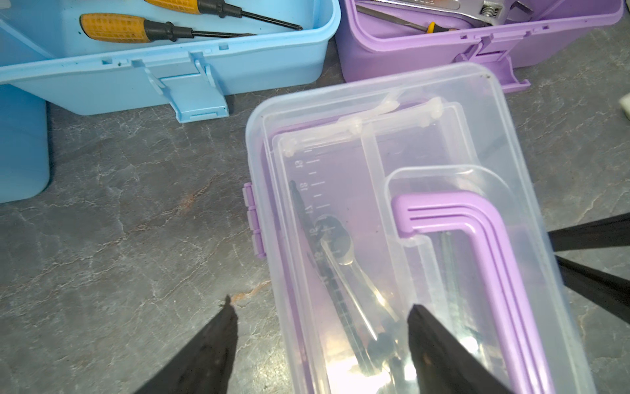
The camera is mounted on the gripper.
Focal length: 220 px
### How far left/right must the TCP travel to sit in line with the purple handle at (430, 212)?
Right: 5.6 centimeters.

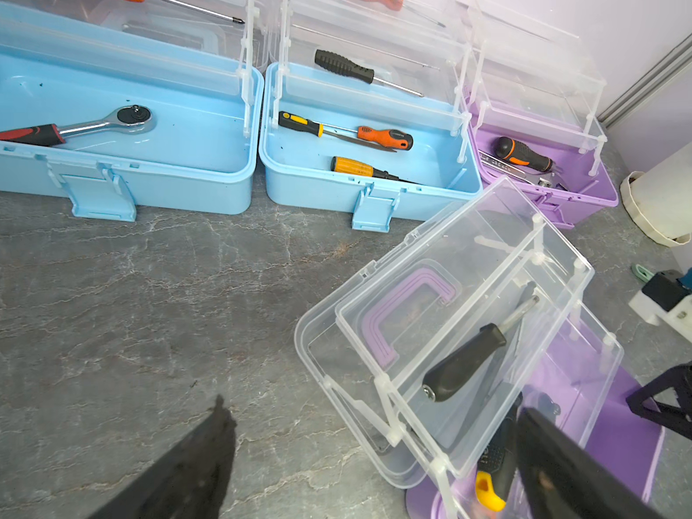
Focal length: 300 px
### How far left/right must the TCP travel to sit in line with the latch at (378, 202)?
Right: 1.4 centimeters.

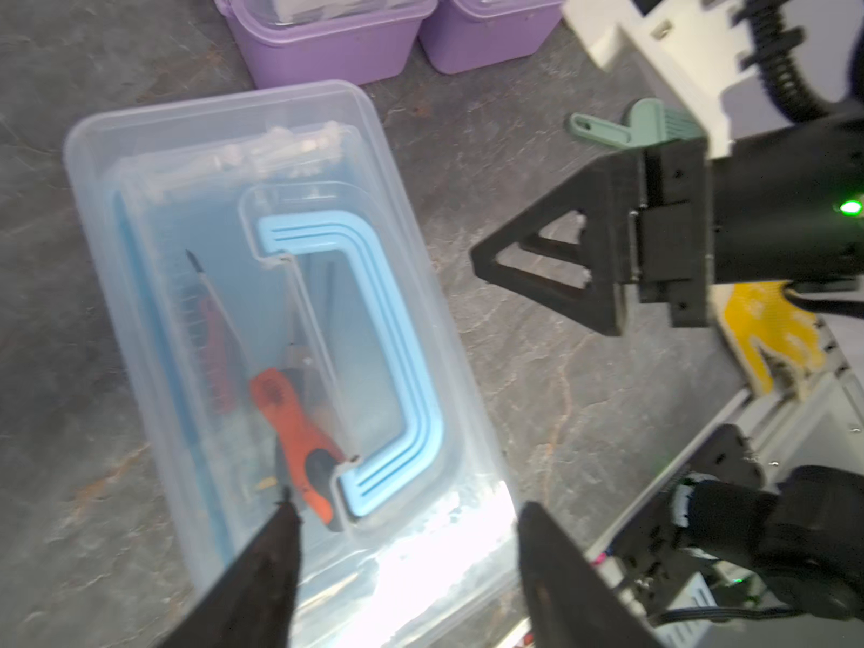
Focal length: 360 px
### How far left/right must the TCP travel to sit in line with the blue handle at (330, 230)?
Left: 3.1 centimeters.

